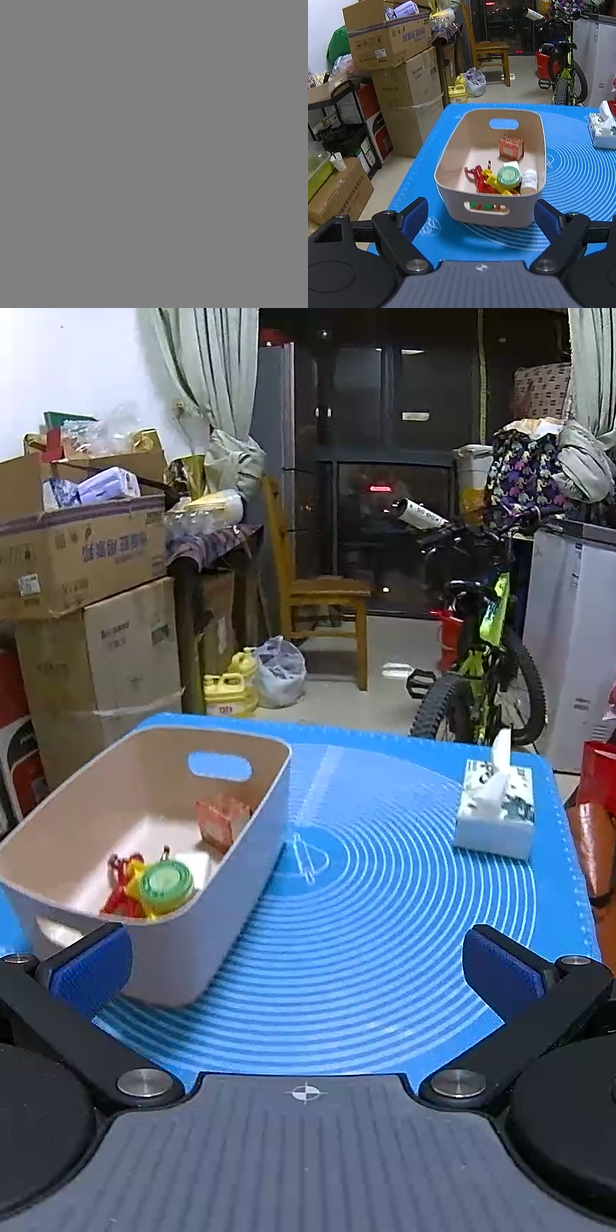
**Question:** Need depth of the yellow toy at column 492, row 182 from the camera.
(A) 0.47 m (B) 0.92 m
**Answer:** A

**Question:** Please report the distance between the lens and the red patterned box at column 511, row 148.
(A) 0.99 m (B) 0.56 m (C) 1.75 m (D) 0.31 m
**Answer:** B

**Question:** i need the depth for the round green-lidded tin at column 508, row 176
(A) 0.44 m (B) 0.82 m (C) 0.24 m (D) 0.13 m
**Answer:** A

**Question:** Tell me the distance from the viewpoint to the surface at column 499, row 111.
(A) 0.58 m (B) 0.14 m (C) 1.17 m (D) 0.28 m
**Answer:** A

**Question:** Less than 1 m from the camera: is that where the surface at column 490, row 51 is?
(A) No (B) Yes
**Answer:** A

**Question:** The surface at column 485, row 87 nearer to the lens than the surface at column 394, row 174?
(A) No (B) Yes
**Answer:** A

**Question:** From where this photo was taken, how far away is the surface at column 436, row 69?
(A) 3.43 m (B) 2.16 m (C) 1.36 m
**Answer:** C

